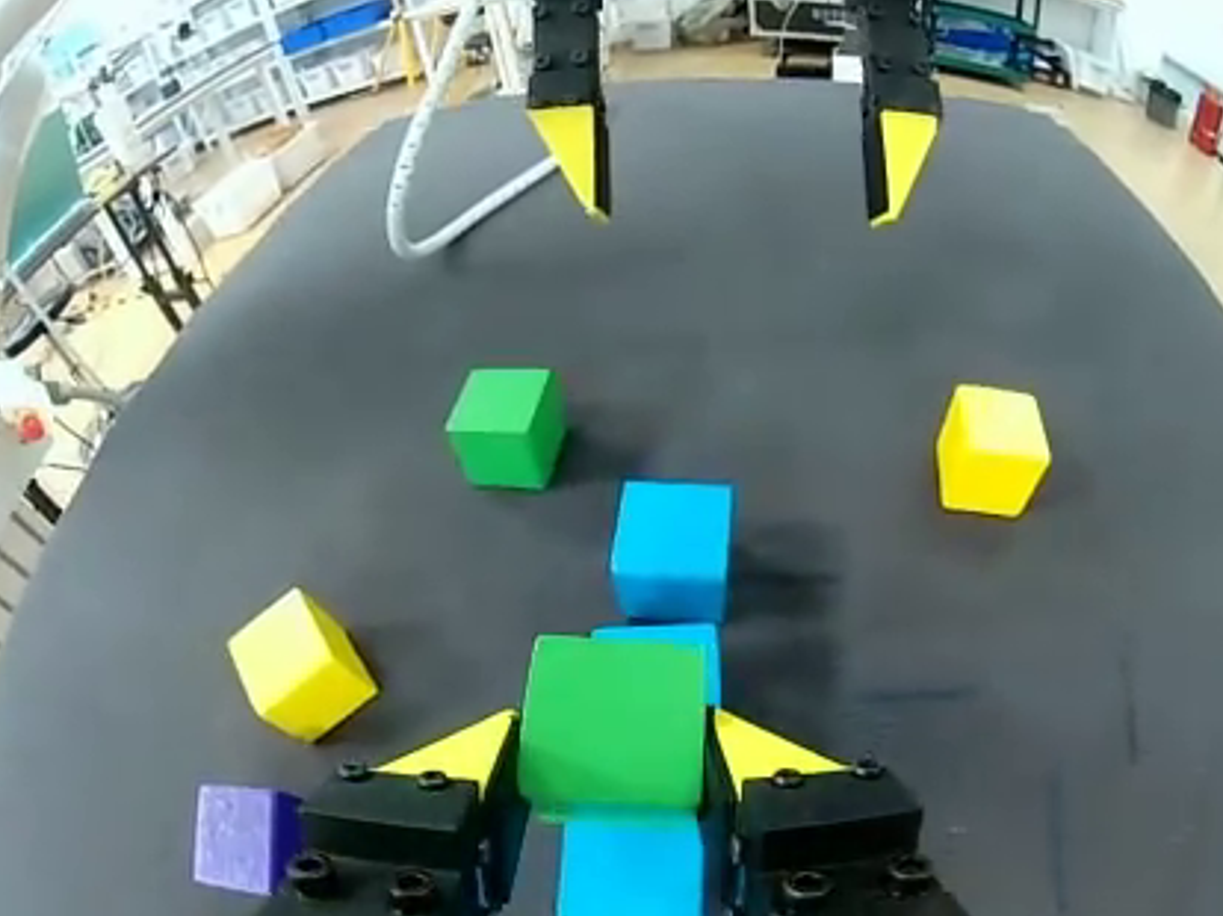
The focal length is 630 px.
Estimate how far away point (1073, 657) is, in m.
0.153
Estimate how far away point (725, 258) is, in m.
0.287
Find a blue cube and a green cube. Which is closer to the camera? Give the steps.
Blue cube: pixel (669, 551), depth ≈ 16.2 cm
Green cube: pixel (506, 424), depth ≈ 19.6 cm
Compare the depths: 16.2 < 19.6
Answer: blue cube
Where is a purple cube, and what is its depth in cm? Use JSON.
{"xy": [243, 825], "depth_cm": 12.2}
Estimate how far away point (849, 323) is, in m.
0.251
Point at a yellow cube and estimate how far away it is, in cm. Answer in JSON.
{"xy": [296, 660], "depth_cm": 15.1}
